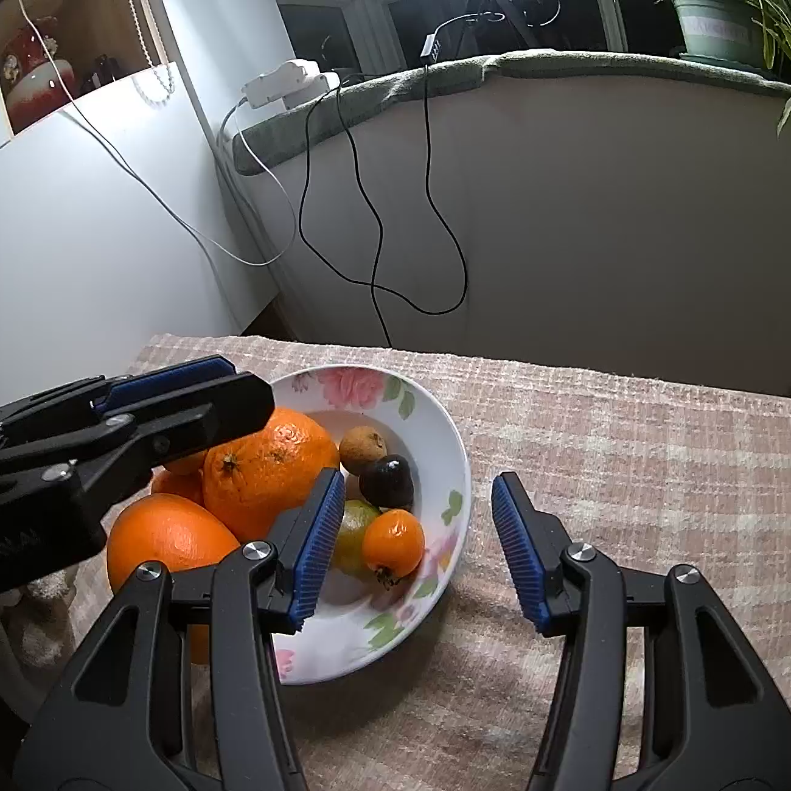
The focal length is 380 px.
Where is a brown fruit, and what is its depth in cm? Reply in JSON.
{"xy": [363, 446], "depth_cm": 18.2}
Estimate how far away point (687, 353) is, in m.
0.456
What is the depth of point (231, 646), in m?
0.045
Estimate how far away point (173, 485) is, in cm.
15.9
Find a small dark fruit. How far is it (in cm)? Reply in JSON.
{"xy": [387, 479], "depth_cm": 16.6}
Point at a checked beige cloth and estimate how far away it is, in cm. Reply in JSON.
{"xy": [474, 669], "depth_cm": 12.2}
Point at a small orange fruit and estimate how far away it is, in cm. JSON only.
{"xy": [393, 545], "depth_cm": 13.1}
